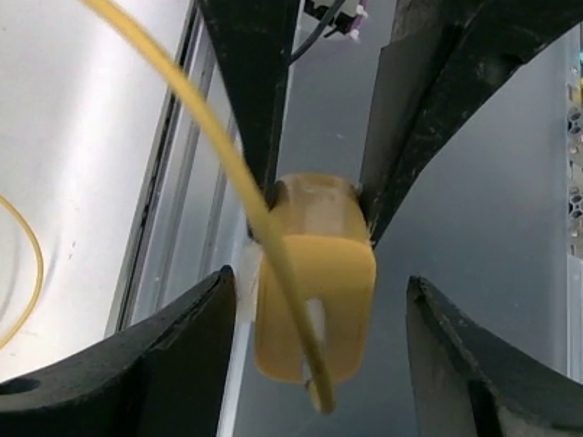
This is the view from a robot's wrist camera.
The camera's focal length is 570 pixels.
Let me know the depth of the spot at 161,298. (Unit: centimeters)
40.7 cm.
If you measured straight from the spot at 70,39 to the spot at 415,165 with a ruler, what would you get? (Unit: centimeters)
34.9 cm.
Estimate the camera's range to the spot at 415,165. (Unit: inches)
5.3 in.
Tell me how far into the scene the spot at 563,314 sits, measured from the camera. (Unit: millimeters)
649 mm.
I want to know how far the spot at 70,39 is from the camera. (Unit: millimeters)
410 mm.
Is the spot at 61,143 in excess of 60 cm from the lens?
No.
